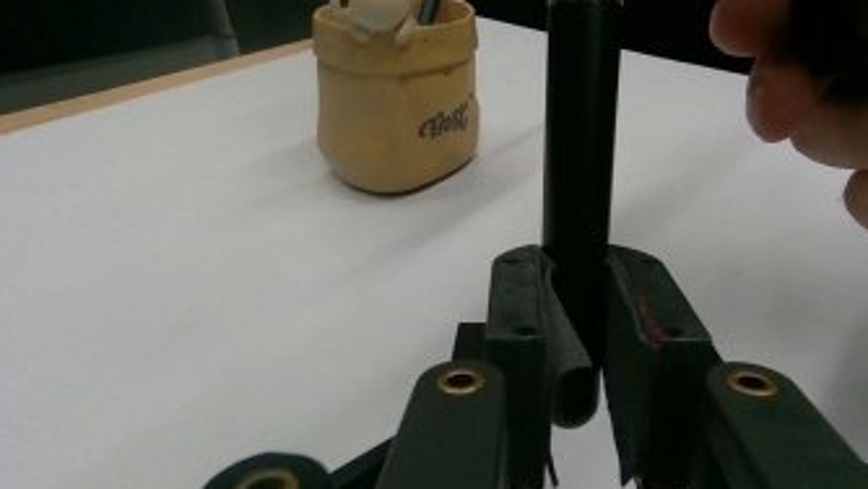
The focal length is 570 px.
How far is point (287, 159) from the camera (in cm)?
31.5
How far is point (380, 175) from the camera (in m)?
0.27
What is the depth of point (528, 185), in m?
0.29
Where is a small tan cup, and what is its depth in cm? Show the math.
Location: (396, 89)
Opposite edges: (321, 100), (474, 93)
Apparent span = √((474 - 321)² + (100 - 93)²) = 153 px
Actual span ≈ 7.3 cm
Distance = focal length × actual span / apparent span = 570 × 7.3 / 153 = 27.2 cm
